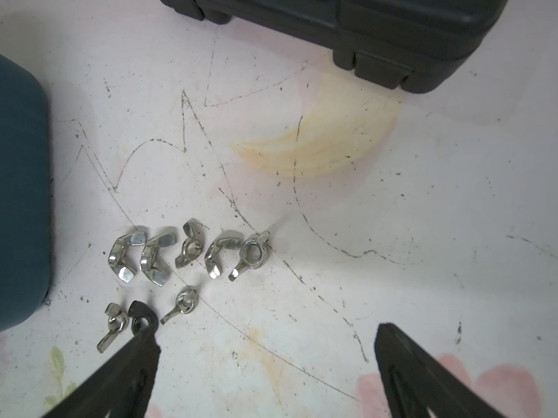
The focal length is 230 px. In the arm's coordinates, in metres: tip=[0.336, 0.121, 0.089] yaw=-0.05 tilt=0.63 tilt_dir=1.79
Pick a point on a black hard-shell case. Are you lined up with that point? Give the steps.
Black hard-shell case: pixel (368, 32)
Where the gripper would land if lowered vertically: (286, 296)
Offset right in the image ≈ 0.050 m
Offset up in the image ≈ 0.139 m
Image right, in the arm's axes = (cos(yaw), sin(yaw)) = (cos(-0.05), sin(-0.05)) = (0.999, -0.050)
Image up, in the arm's axes = (-sin(yaw), cos(yaw)) = (0.050, 0.999)
Move = offset right × image right + offset up × image up = 0.050 × (0.999, -0.050) + 0.139 × (0.050, 0.999) = (0.057, 0.136) m
Goal = tip + move = (0.336, 0.121) + (0.057, 0.136) = (0.393, 0.257) m
Distance to move = √(0.057² + 0.136²) = 0.147 m
Lined up (within 0.02 m)? 0.147 ≥ 0.02, so no
